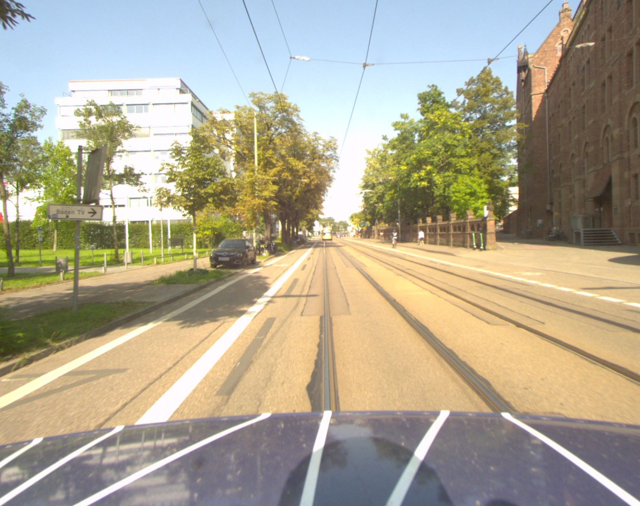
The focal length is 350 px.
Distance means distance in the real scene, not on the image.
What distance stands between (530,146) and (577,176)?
63.2 ft

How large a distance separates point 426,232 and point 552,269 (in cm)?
2333

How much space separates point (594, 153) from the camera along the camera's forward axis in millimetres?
26827

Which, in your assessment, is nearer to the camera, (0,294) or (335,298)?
(335,298)

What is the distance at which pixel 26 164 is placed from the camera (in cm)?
1989

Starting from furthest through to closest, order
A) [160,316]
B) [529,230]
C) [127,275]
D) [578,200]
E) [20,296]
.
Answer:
1. [529,230]
2. [578,200]
3. [127,275]
4. [20,296]
5. [160,316]

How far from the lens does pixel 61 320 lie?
7.30m

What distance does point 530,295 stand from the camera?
858 centimetres

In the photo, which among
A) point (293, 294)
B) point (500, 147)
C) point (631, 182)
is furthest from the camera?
point (500, 147)

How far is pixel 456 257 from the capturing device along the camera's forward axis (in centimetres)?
2209

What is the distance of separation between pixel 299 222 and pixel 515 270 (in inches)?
2021

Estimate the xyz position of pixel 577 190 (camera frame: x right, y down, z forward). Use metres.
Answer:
(24.39, -5.88, 31.82)

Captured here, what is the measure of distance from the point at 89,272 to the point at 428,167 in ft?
99.6

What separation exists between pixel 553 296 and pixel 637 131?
68.7ft

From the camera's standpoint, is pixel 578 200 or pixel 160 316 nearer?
pixel 160 316

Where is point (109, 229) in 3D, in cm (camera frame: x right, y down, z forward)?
(-2402, -270, 4013)

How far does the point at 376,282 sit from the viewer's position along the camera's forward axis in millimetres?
11456

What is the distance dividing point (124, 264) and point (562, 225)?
44.5 m

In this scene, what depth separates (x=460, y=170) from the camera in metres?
37.6

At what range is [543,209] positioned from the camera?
45552 millimetres

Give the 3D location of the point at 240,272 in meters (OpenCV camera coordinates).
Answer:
(-3.78, 0.89, 16.79)

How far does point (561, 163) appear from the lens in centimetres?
3902
